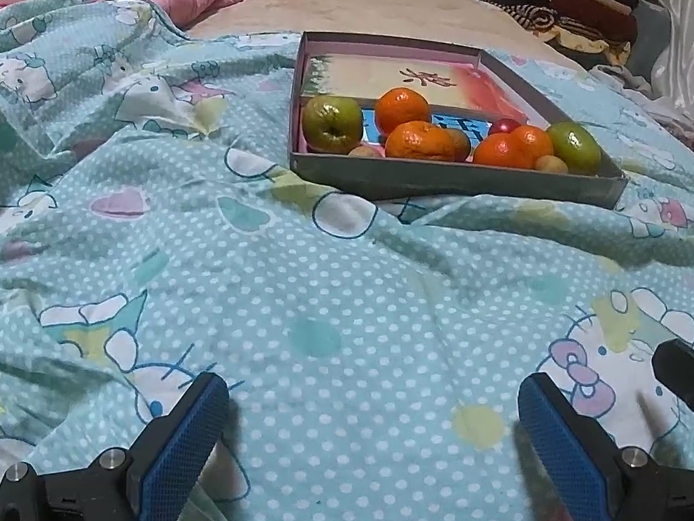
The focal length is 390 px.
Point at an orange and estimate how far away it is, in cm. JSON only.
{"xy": [413, 140], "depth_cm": 21.0}
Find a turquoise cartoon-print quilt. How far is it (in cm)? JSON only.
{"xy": [99, 228], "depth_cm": 16.6}
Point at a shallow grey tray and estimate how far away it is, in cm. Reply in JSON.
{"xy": [378, 179], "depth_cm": 19.9}
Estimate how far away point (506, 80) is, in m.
0.380
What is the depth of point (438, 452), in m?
0.120
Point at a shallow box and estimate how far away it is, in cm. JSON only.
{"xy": [469, 89], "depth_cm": 34.8}
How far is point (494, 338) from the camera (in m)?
0.159
